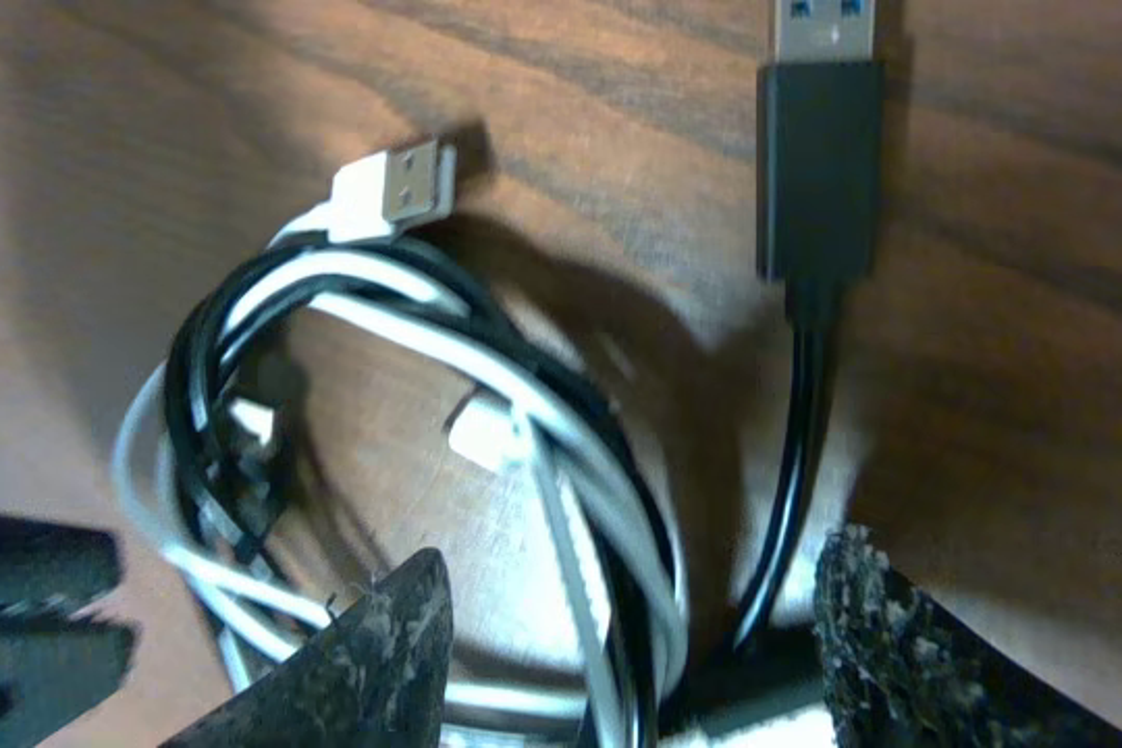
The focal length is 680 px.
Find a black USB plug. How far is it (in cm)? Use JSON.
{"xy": [819, 79], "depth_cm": 8.6}
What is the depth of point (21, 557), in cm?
14.5
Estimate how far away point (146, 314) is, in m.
0.16
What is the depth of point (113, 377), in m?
0.17
